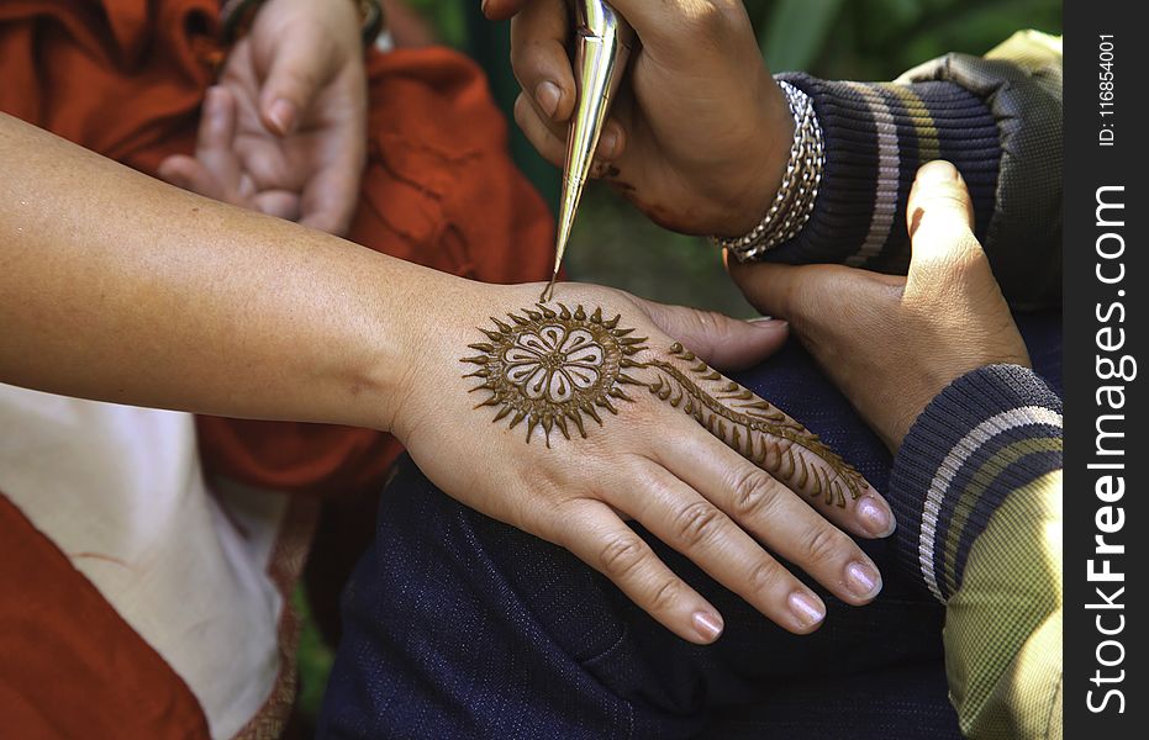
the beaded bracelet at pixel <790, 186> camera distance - 60.1 cm
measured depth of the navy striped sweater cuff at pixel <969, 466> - 50.8 cm
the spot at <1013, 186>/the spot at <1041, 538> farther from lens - the spot at <1013, 186>
